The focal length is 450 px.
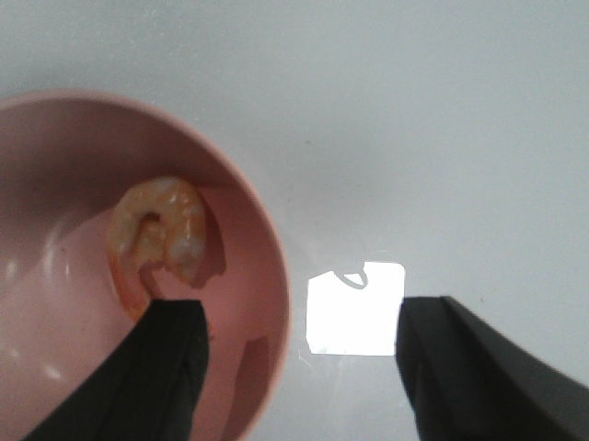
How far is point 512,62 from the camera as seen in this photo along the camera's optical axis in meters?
0.205

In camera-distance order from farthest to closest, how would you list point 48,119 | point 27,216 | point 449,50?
point 449,50, point 27,216, point 48,119

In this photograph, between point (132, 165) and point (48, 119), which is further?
point (132, 165)

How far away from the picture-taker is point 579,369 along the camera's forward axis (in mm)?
218

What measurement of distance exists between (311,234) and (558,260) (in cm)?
11.6

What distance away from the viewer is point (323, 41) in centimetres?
20.1

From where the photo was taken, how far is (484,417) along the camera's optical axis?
7.4cm

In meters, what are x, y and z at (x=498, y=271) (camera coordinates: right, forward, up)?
(0.096, 0.213, -0.029)

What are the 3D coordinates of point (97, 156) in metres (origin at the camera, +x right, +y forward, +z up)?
(-0.075, 0.175, 0.020)

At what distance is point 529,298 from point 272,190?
0.131 meters

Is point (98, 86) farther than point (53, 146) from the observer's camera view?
Yes

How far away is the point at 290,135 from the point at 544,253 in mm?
130

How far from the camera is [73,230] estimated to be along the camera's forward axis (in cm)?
19.6

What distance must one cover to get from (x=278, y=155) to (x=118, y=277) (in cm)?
8.5

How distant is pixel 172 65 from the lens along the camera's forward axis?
199 mm

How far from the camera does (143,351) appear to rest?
0.095m

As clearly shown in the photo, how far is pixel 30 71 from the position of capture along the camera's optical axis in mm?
198

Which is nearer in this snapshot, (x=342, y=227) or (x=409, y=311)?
(x=409, y=311)

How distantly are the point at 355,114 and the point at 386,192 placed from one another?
0.125 ft

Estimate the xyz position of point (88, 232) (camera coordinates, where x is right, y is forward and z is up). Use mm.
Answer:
(-88, 197, -10)

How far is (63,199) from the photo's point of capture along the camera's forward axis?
18.8 cm

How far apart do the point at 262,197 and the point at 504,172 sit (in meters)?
0.111

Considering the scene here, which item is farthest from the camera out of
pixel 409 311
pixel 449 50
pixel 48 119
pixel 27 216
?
pixel 449 50
